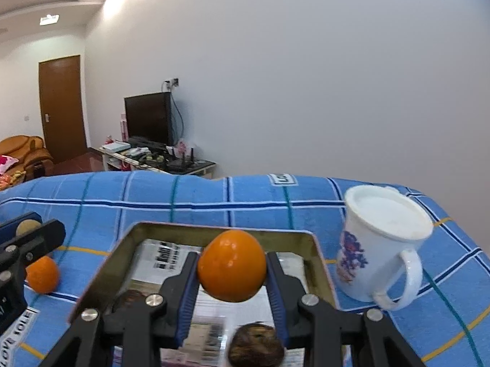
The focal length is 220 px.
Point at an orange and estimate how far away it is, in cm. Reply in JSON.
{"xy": [232, 269], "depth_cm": 9.7}
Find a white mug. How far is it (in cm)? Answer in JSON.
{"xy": [385, 229], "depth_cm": 14.2}
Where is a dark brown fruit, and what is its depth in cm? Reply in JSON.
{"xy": [255, 347], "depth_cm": 12.9}
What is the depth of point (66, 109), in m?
3.091
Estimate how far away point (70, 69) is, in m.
2.803
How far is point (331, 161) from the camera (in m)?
1.075
